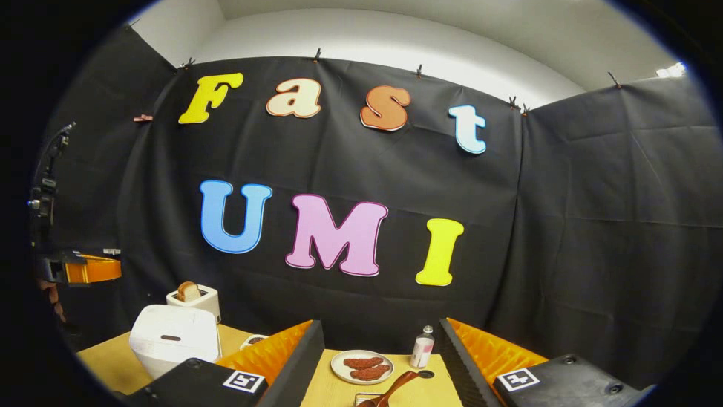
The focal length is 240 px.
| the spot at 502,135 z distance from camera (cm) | 100.7 |
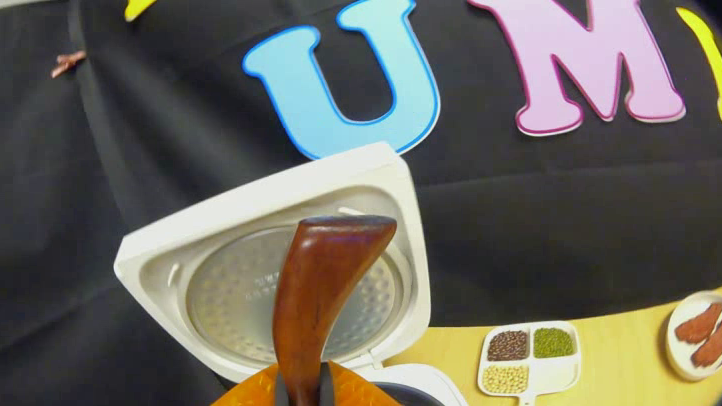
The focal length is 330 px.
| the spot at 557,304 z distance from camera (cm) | 52.1 |
